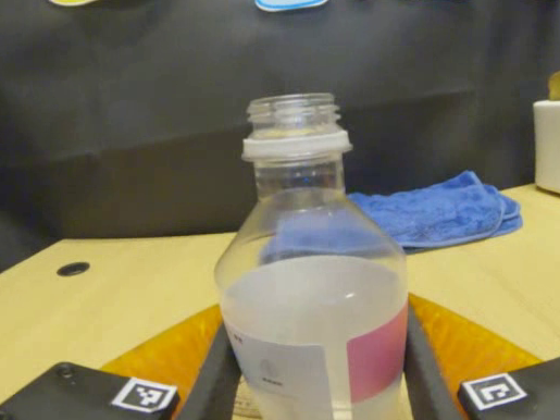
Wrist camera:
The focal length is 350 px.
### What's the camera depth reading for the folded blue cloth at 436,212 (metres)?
Roughly 0.433 metres.

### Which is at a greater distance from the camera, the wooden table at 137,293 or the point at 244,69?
I'd go with the point at 244,69.

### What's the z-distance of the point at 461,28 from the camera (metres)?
The camera is 0.440 metres from the point at 461,28.

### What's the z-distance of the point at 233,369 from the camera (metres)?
Roughly 0.111 metres from the viewpoint.

